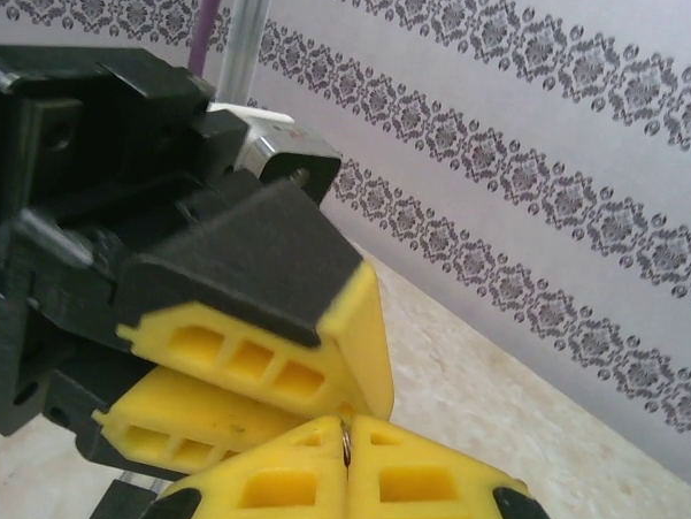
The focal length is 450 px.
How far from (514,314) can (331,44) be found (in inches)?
18.90

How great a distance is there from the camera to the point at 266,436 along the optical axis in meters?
0.11

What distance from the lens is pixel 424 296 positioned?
0.65 meters

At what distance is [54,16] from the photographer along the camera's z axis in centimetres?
55.9

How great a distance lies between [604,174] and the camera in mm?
519

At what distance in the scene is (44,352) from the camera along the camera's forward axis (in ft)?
0.33

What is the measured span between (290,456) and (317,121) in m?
0.71

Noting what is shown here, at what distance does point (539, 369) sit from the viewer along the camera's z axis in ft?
1.98

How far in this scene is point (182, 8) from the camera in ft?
2.21

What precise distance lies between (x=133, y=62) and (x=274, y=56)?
73.3 cm

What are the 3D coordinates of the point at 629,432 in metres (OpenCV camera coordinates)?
(0.349, 0.212, 0.550)

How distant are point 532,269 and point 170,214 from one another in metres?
0.56

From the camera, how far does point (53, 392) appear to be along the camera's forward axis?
104mm

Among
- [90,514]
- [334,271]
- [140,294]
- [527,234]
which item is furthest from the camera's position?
[527,234]

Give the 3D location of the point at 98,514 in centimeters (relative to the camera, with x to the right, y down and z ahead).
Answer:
(-15.5, 16.0, 27.5)

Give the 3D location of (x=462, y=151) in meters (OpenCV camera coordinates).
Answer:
(0.157, -0.145, 0.611)

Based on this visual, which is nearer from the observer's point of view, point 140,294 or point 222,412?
point 140,294

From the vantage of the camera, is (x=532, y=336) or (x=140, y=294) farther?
(x=532, y=336)

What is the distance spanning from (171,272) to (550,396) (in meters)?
0.58

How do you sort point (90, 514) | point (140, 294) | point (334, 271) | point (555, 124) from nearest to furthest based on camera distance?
point (140, 294) < point (334, 271) < point (90, 514) < point (555, 124)

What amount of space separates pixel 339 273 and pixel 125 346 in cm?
4.8

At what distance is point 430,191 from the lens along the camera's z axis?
650mm
